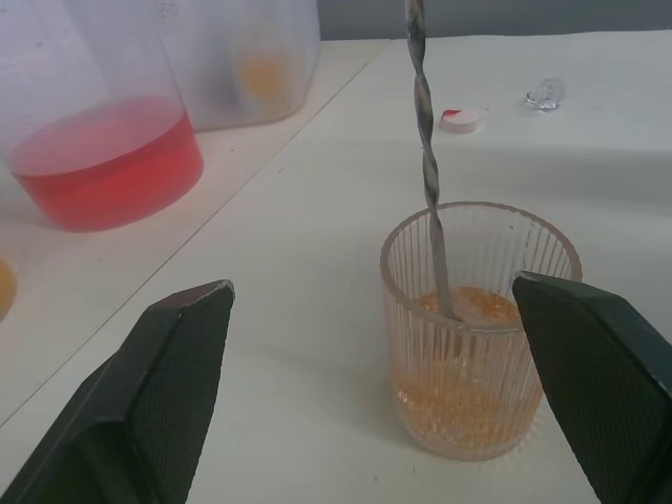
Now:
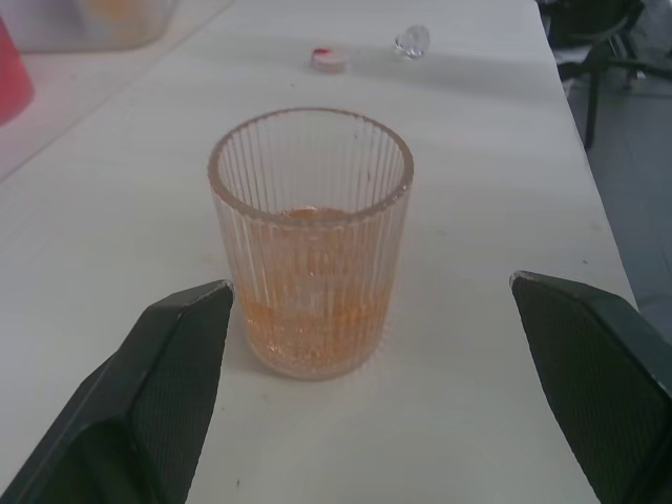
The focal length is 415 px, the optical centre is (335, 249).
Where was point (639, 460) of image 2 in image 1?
on the gripper
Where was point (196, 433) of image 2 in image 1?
on the gripper
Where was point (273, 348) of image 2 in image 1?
[427, 425]
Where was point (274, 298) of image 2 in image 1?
[435, 385]
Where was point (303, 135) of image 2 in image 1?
[459, 226]
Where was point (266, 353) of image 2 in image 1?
[418, 428]
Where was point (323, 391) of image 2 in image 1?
[474, 472]
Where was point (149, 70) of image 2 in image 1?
[293, 139]
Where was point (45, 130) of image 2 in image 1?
[213, 199]
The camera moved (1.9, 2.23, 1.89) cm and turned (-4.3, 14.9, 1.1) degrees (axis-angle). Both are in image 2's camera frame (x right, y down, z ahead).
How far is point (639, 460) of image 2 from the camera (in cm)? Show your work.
In image 1: it moves with the camera, so can't triangulate
Depth by eye ≈ 6.1 cm
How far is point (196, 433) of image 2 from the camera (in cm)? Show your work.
In image 1: it moves with the camera, so can't triangulate
Depth by eye ≈ 7.7 cm
